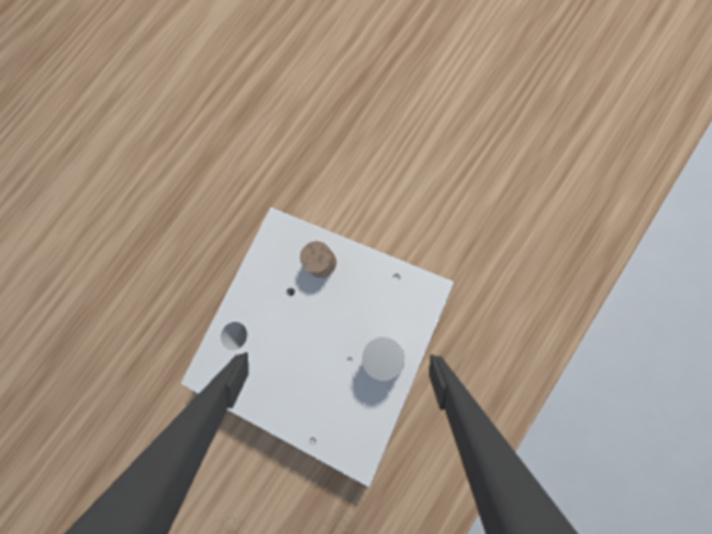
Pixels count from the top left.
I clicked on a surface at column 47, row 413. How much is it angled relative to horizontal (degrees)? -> 0
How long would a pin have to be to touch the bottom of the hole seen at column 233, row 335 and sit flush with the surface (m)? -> 0.03
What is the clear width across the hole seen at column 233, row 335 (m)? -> 0.02
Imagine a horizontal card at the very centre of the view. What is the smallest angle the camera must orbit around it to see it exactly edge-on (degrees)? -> 75
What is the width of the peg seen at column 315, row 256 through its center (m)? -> 0.02
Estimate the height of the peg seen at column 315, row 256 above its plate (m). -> 0.02
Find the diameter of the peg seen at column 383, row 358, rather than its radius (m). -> 0.03
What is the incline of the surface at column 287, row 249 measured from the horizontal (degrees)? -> 0
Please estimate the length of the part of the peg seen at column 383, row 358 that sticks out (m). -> 0.03
